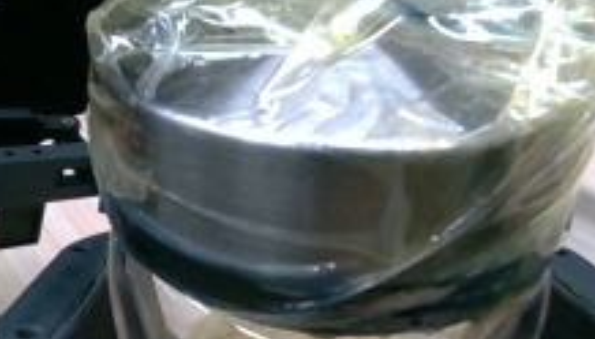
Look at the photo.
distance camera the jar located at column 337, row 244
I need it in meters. 0.044 m
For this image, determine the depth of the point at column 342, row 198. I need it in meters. 0.043 m
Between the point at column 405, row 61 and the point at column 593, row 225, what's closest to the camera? the point at column 405, row 61
